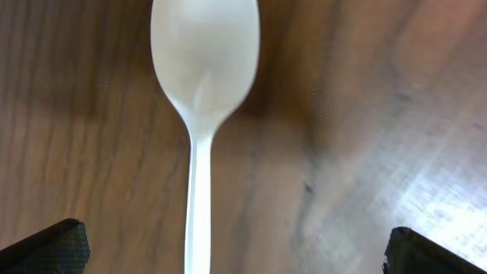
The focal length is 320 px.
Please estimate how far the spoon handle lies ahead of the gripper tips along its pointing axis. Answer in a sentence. Only counting the approach direction, the spoon handle is forward of the fingertip plane by 4.1 cm.
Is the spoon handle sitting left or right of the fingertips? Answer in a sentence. With the gripper as reference, the spoon handle sits to the left.
